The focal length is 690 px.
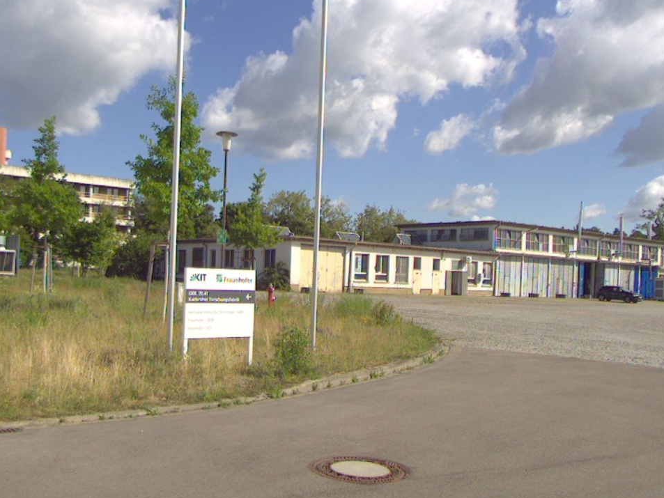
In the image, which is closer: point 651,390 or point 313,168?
point 651,390

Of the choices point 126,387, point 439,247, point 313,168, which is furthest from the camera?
point 439,247

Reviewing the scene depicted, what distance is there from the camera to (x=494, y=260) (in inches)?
2852

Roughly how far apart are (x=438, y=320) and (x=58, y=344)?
17918 millimetres

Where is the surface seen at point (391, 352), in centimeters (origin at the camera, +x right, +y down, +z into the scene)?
(104, 180, 1258)

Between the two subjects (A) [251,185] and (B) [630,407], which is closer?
(B) [630,407]

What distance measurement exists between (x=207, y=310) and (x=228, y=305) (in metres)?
0.39

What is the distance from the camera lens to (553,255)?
79.8 metres

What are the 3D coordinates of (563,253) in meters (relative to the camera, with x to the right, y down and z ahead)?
(25.76, 0.50, 81.20)

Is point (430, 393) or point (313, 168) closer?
point (430, 393)

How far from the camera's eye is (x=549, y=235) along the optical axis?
258 ft

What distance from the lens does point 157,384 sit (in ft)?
27.0

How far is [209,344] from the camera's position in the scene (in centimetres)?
1184

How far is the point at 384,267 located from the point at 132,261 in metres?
24.0

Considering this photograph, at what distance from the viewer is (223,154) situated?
20.2 metres

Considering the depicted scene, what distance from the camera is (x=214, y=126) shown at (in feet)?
65.5

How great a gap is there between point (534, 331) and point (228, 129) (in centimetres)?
1083

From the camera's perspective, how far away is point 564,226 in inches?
3189

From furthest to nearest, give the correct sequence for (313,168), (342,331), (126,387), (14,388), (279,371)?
(342,331) > (313,168) > (279,371) > (126,387) > (14,388)

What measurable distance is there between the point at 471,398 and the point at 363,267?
50.6 metres

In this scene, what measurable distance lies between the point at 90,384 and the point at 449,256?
199ft

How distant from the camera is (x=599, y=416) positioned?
7760mm

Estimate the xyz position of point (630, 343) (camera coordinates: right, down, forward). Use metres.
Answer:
(7.29, 2.25, 17.87)
